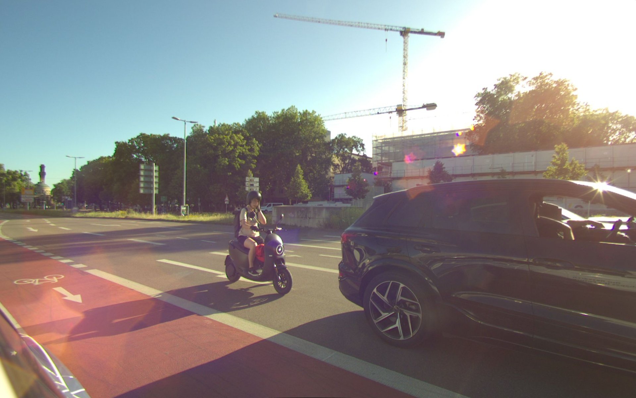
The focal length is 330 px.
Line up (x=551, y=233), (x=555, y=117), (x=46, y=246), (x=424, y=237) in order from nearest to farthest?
(x=551, y=233) < (x=424, y=237) < (x=46, y=246) < (x=555, y=117)

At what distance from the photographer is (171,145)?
76550 mm

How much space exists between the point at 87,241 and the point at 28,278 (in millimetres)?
7715

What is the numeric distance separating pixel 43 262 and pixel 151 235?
23.2ft

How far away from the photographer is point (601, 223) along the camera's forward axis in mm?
3686

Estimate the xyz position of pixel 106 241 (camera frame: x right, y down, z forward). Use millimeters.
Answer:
(-8405, 1732, 13450)

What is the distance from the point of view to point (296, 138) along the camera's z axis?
78778 mm

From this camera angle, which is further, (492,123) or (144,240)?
(492,123)

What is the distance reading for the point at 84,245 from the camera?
12.1m

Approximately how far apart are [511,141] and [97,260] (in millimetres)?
54137

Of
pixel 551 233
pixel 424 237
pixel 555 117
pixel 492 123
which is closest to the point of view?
pixel 551 233

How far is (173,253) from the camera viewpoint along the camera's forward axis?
9985 millimetres

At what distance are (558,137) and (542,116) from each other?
3929 mm

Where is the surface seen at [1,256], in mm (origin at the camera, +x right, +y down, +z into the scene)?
(-9103, 1677, 9653)

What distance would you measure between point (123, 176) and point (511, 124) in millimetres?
81122

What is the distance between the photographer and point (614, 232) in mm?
3542

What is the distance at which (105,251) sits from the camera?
1051 cm

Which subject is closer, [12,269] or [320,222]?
[12,269]

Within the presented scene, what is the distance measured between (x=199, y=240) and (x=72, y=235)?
26.3ft

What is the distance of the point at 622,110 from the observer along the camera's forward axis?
5424 centimetres

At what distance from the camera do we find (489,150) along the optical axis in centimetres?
5258

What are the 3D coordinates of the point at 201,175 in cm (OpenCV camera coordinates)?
(-2003, -389, 5928)

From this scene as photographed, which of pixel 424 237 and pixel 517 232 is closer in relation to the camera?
pixel 517 232
